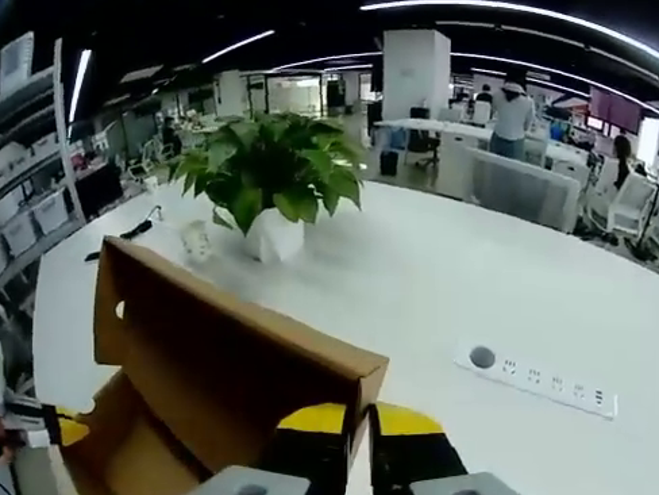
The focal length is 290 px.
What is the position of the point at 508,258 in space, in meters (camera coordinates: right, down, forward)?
(0.408, 0.020, 0.561)

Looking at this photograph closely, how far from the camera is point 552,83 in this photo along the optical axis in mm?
3768

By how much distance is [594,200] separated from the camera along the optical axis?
1669 millimetres

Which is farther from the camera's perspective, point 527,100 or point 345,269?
point 527,100

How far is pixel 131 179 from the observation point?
12.978 feet

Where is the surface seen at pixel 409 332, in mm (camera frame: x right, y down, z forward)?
(121, 128, 408)

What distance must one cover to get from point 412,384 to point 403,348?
6.5 cm

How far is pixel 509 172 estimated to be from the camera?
776mm

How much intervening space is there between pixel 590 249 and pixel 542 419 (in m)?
0.64

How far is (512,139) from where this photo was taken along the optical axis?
1931mm

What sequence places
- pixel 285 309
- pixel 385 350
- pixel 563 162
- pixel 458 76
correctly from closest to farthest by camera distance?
pixel 385 350 < pixel 285 309 < pixel 563 162 < pixel 458 76

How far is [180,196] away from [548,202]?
4.654 ft

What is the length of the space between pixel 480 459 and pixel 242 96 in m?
7.06

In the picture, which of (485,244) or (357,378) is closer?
(357,378)

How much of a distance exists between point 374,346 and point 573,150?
4446 millimetres

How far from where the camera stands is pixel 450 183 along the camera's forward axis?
9.261ft

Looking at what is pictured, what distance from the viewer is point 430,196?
898 millimetres

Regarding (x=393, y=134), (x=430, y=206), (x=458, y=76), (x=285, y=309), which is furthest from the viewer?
(x=458, y=76)

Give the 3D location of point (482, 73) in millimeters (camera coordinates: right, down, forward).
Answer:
(3071, -3770, 4561)

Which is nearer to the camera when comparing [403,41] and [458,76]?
[403,41]

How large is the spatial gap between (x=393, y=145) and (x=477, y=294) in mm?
3912

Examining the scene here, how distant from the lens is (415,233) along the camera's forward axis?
2.231 ft

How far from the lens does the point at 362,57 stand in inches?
196.76
